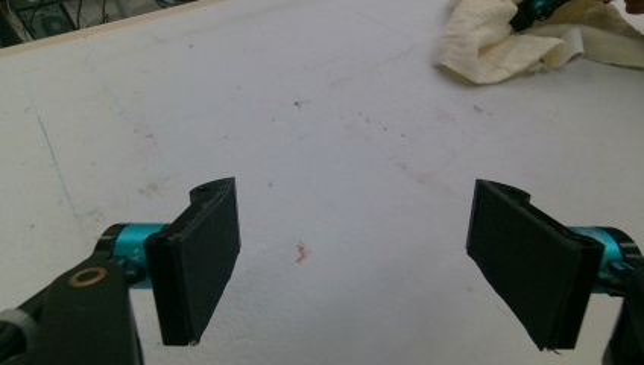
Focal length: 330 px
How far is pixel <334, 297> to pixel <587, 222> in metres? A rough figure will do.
Looks like 0.16 m.
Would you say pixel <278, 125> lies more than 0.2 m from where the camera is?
Yes.
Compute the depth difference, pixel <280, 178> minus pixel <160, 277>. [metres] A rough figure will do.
by 0.15 m
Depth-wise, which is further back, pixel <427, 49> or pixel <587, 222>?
Probably pixel <427, 49>.
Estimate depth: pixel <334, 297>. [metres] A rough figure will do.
Close to 0.16 m.
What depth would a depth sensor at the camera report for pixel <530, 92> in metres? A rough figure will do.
The depth is 0.28 m.
